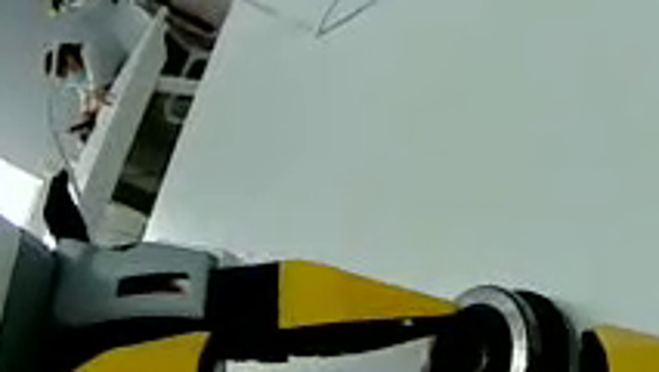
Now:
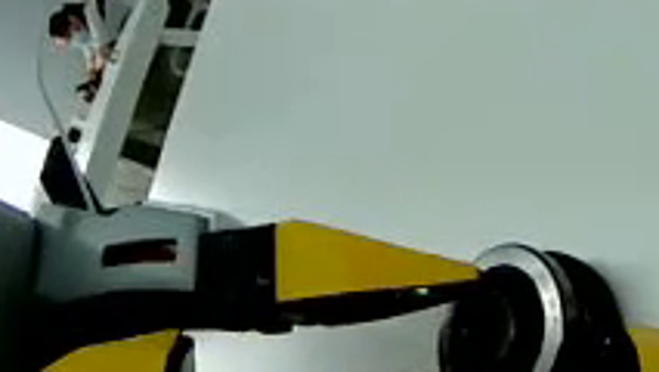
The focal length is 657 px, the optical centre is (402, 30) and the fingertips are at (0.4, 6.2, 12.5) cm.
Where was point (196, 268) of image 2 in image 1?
[205, 298]
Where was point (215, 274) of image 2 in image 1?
[222, 304]
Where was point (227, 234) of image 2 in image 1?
[235, 269]
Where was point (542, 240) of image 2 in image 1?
[514, 281]
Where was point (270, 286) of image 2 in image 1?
[274, 315]
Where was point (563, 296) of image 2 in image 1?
[530, 330]
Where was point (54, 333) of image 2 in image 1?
[68, 353]
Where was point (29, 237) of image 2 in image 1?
[49, 265]
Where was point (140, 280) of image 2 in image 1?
[153, 308]
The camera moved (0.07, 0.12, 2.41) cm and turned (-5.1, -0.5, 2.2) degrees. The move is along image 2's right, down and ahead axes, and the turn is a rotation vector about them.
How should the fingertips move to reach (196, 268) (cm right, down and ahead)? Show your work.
Match in image 1: (205, 298)
Lens distortion: too large to triangulate
Depth by eye ~ 15.0 cm
Right of the camera ~ -5.1 cm
Down from the camera ~ 5.9 cm
From the fingertips = (right, down, depth) - fingertips = (-5.1, 5.9, 15.0) - (0.4, 6.2, 12.5) = (-5.5, -0.3, 2.5) cm
Between the fingers? no
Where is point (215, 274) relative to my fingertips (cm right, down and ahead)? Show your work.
Match in image 1: (222, 304)
Lens distortion: too large to triangulate
Depth by eye ~ 14.8 cm
Right of the camera ~ -4.6 cm
Down from the camera ~ 5.9 cm
From the fingertips = (right, down, depth) - fingertips = (-4.6, 5.9, 14.8) - (0.4, 6.2, 12.5) = (-5.0, -0.3, 2.3) cm
Between the fingers? no
